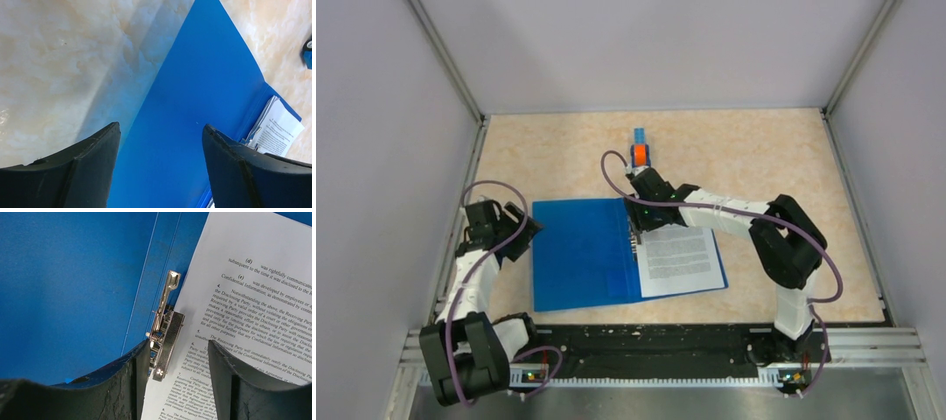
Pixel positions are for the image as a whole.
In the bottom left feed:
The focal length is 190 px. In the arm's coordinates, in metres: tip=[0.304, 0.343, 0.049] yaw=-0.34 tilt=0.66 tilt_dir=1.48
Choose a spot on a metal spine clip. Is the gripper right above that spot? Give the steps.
Metal spine clip: pixel (165, 328)
Going straight down, the gripper lands at: (185, 331)
Offset right in the image ≈ -0.016 m
Offset up in the image ≈ 0.006 m
Image right, in the arm's axes = (cos(yaw), sin(yaw)) = (cos(-0.34), sin(-0.34)) = (0.943, -0.333)
Image up, in the arm's axes = (-sin(yaw), cos(yaw)) = (0.333, 0.943)
Move = offset right * image right + offset up * image up = -0.016 * (0.943, -0.333) + 0.006 * (0.333, 0.943) = (-0.013, 0.011) m
Target = tip + move = (0.304, 0.343) + (-0.013, 0.011) = (0.291, 0.354) m
Length of the move = sqrt((-0.013)^2 + 0.011^2) = 0.017 m
Lined up (within 0.02 m)? 0.017 < 0.02, so yes
